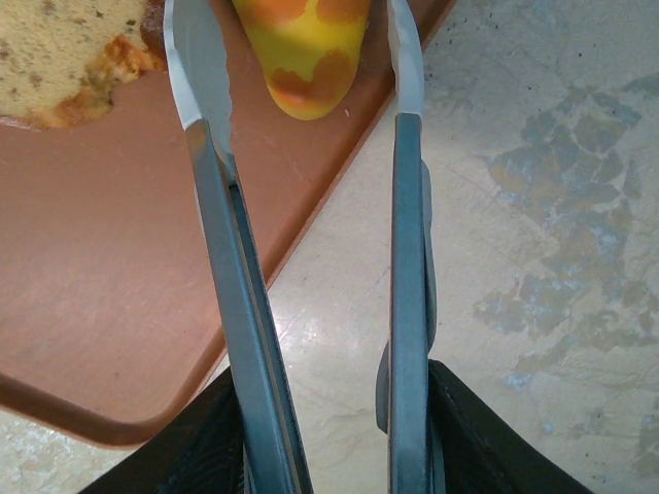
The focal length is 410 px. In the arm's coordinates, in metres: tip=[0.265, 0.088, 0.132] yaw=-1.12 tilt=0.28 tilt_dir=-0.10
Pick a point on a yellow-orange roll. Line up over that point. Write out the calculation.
Yellow-orange roll: pixel (301, 46)
Spot straight below the gripper: (301, 249)
Gap right in the picture ~ 0.000 m
Gap up in the picture ~ 0.092 m
Picture right, in the arm's axes = (cos(yaw), sin(yaw)) = (cos(-1.12), sin(-1.12)) = (0.436, -0.900)
Picture up, in the arm's axes = (-sin(yaw), cos(yaw)) = (0.900, 0.436)
Move = gap right * picture right + gap up * picture up = 0.000 * (0.436, -0.900) + 0.092 * (0.900, 0.436) = (0.083, 0.040) m
Goal = tip + move = (0.265, 0.088) + (0.083, 0.040) = (0.348, 0.128) m
Distance to move = sqrt(0.083**2 + 0.040**2) = 0.092 m
Lined up already (within 0.02 m)? 0.092 >= 0.02, so no
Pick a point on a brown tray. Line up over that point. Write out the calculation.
Brown tray: pixel (102, 257)
Spot straight below the gripper: (301, 249)
Gap right in the picture ~ -0.100 m
Gap up in the picture ~ 0.003 m
Picture right, in the arm's axes = (cos(yaw), sin(yaw)) = (cos(-1.12), sin(-1.12)) = (0.436, -0.900)
Picture up, in the arm's axes = (-sin(yaw), cos(yaw)) = (0.900, 0.436)
Move = gap right * picture right + gap up * picture up = -0.100 * (0.436, -0.900) + 0.003 * (0.900, 0.436) = (-0.041, 0.091) m
Goal = tip + move = (0.265, 0.088) + (-0.041, 0.091) = (0.224, 0.179) m
Distance to move = sqrt((-0.041)**2 + 0.091**2) = 0.100 m
Lined up already (within 0.02 m)? 0.100 >= 0.02, so no
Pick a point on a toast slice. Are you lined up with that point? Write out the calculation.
Toast slice: pixel (62, 46)
Spot straight below the gripper: (301, 249)
Gap right in the picture ~ -0.092 m
Gap up in the picture ~ 0.095 m
Picture right, in the arm's axes = (cos(yaw), sin(yaw)) = (cos(-1.12), sin(-1.12)) = (0.436, -0.900)
Picture up, in the arm's axes = (-sin(yaw), cos(yaw)) = (0.900, 0.436)
Move = gap right * picture right + gap up * picture up = -0.092 * (0.436, -0.900) + 0.095 * (0.900, 0.436) = (0.045, 0.124) m
Goal = tip + move = (0.265, 0.088) + (0.045, 0.124) = (0.310, 0.212) m
Distance to move = sqrt(0.045**2 + 0.124**2) = 0.132 m
Lined up (within 0.02 m)? 0.132 >= 0.02, so no
